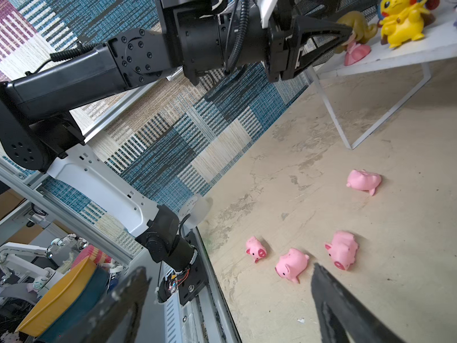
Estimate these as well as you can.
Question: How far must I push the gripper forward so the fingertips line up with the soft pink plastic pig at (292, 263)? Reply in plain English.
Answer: The forward offset of the soft pink plastic pig at (292, 263) from the gripper's fingertips along the approach axis is 126mm.

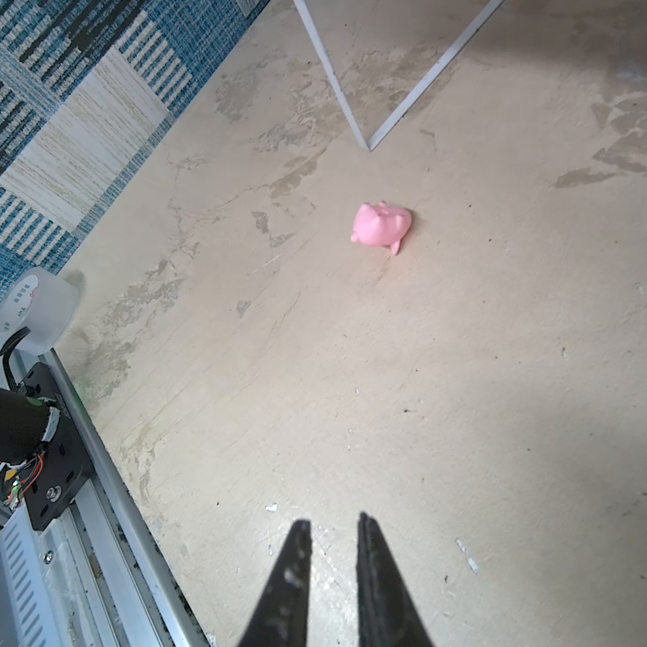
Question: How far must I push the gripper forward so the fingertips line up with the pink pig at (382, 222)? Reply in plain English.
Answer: The forward offset of the pink pig at (382, 222) from the gripper's fingertips along the approach axis is 214mm.

